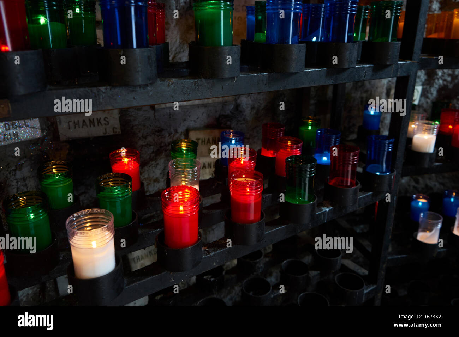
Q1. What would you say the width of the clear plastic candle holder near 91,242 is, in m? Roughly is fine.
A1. 0.06 meters

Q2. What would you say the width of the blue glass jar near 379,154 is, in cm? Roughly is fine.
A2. 5 centimeters

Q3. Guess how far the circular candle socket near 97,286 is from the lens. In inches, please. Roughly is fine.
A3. 27 inches

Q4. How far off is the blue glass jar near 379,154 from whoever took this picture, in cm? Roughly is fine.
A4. 101 centimeters

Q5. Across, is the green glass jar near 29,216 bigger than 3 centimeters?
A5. yes

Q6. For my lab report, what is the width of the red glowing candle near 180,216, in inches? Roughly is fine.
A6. 2 inches

